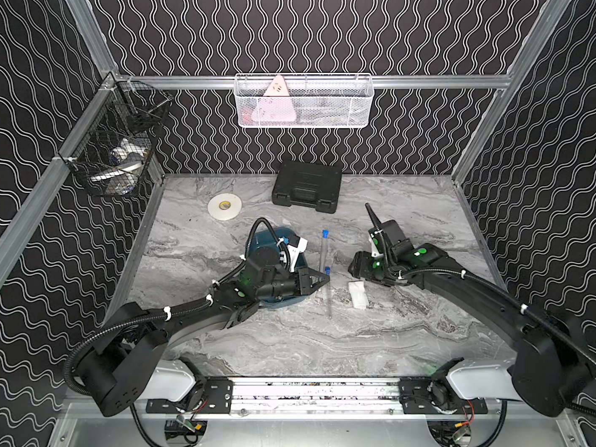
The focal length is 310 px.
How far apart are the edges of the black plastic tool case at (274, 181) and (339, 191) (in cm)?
23.7
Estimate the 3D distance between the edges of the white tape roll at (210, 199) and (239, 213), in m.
0.118
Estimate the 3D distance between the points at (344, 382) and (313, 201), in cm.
56.4
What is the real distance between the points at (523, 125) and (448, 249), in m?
0.424
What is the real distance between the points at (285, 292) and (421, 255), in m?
0.304
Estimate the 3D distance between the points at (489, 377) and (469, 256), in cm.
54.2
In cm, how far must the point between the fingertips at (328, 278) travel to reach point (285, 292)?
12.8
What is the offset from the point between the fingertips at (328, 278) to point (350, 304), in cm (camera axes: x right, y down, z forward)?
7.8, 10.1, 11.9
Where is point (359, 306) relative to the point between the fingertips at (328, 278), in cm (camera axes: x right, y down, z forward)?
10.4, 10.7, 11.8
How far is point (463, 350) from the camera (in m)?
0.837
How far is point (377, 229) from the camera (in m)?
0.666
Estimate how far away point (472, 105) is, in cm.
103.6
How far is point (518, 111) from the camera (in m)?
0.940
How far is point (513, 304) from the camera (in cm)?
47.7
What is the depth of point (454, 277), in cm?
54.3
